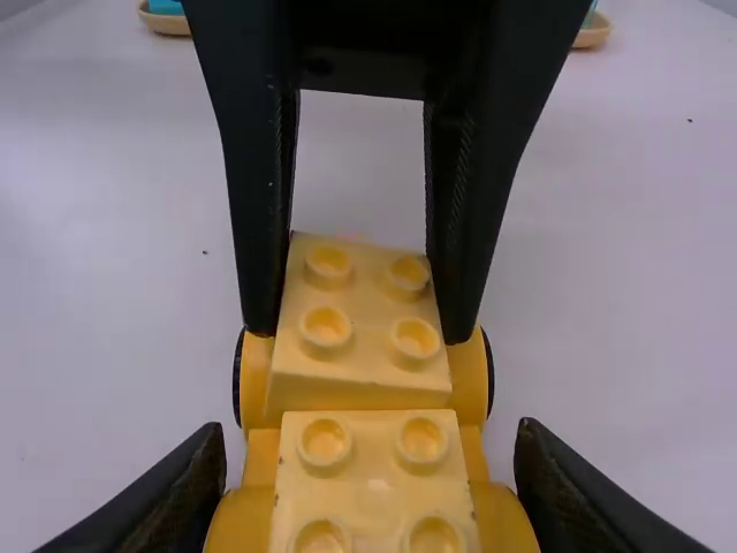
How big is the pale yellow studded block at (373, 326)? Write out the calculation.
True span: about 3.2 cm
Edges: (278, 326), (439, 326)
Span in pixels = 439 - 278 = 161 px
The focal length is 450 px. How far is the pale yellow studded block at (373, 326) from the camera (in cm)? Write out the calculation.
Distance = focal length * true span / span in pixels = 450 * 3.2 / 161 = 8.9 cm
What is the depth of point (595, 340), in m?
0.145
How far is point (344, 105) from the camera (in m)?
0.265
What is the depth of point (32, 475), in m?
0.108
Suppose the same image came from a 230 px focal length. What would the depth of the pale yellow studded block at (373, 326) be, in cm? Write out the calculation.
Distance = focal length * true span / span in pixels = 230 * 3.2 / 161 = 4.6 cm
